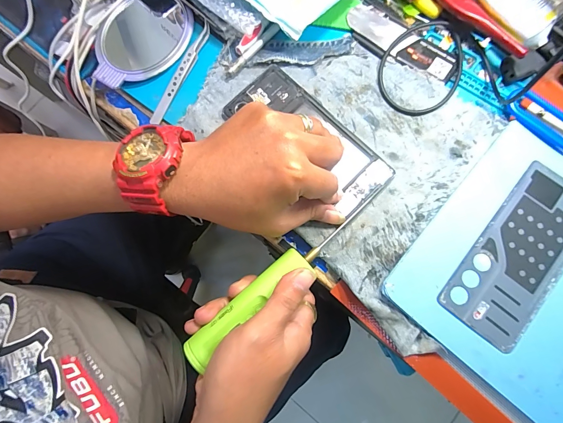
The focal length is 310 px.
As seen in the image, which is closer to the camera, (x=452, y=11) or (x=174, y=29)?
(x=452, y=11)

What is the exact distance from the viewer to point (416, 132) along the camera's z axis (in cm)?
30.1

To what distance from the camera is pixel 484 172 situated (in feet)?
0.942

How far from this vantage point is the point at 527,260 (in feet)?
0.895

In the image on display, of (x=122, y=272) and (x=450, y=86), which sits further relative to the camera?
(x=122, y=272)

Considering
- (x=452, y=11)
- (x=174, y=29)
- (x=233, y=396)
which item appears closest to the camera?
(x=233, y=396)

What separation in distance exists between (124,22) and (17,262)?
368 millimetres

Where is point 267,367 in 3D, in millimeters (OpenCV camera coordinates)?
(-9, 107, 215)

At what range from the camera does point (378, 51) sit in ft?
1.030

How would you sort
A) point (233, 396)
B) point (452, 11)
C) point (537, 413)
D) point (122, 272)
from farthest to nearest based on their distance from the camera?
point (122, 272)
point (452, 11)
point (537, 413)
point (233, 396)

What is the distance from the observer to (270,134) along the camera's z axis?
8.60 inches

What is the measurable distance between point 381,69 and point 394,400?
1.057 m

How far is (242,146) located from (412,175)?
0.534 ft

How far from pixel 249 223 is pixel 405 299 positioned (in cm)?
14.7

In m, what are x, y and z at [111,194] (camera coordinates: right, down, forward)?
(-0.129, -0.013, 0.239)

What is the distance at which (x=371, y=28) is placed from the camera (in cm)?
32.0

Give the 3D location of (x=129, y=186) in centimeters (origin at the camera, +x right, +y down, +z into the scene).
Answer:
(-10.7, -1.8, 22.2)

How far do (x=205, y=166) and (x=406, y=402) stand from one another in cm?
110.1

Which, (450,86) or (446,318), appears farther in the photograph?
(450,86)

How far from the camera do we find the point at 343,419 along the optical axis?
103.8cm

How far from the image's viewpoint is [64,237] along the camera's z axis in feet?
1.622

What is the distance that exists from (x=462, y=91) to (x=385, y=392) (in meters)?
1.018

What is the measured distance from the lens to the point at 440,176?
29.1cm
